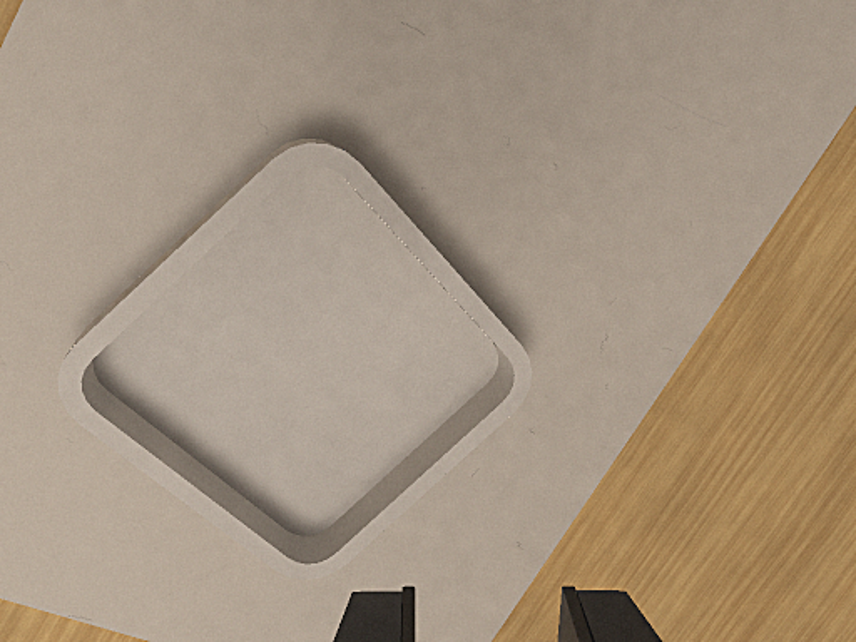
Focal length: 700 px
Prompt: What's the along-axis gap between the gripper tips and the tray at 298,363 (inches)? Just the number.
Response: 6.2

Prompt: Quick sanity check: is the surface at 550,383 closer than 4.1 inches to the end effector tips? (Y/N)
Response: N

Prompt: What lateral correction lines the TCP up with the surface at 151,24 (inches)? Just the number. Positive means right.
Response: -3.4

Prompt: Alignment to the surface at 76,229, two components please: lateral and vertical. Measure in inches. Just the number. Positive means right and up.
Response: (-4.5, 1.0)

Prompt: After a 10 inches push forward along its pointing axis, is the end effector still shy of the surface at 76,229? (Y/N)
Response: N

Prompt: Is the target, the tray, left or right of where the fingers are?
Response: left

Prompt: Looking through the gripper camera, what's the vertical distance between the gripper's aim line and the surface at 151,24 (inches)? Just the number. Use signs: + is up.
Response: 3.3

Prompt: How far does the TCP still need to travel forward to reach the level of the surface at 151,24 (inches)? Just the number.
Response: 6.0

